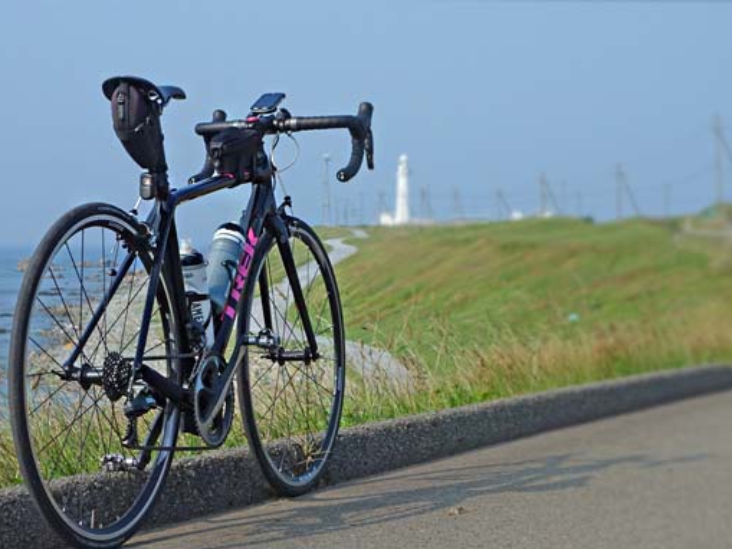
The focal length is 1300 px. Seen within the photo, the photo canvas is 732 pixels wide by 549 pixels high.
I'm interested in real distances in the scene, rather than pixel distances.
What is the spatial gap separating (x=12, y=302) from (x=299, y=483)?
149 cm

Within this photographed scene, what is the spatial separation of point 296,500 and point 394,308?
8.40ft

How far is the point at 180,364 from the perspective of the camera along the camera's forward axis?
4516 mm

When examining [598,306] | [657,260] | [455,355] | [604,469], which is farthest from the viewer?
[657,260]

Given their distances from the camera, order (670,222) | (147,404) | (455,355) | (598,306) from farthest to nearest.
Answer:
(670,222)
(598,306)
(455,355)
(147,404)

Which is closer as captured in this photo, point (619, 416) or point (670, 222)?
point (619, 416)

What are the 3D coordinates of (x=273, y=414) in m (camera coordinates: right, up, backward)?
(-0.39, -0.59, -5.47)

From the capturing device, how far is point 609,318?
13869 mm

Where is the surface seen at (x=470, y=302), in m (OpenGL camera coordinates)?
(0.77, -0.21, -9.48)

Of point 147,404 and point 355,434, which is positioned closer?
point 147,404

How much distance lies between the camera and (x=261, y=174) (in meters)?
5.06

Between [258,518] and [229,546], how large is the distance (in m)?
0.49

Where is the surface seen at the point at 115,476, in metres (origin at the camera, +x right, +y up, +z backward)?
(-0.84, -0.68, -4.40)

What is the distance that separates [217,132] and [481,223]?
390 inches

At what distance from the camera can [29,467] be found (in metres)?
3.72

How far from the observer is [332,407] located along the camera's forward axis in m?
5.62

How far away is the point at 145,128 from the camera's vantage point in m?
4.18

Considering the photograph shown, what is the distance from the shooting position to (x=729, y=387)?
10855 millimetres

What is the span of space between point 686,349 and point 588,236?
13137 millimetres

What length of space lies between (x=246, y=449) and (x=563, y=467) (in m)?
2.03

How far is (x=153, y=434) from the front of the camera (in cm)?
445

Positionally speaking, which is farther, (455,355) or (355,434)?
(455,355)

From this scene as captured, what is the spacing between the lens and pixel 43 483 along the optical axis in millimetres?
3794
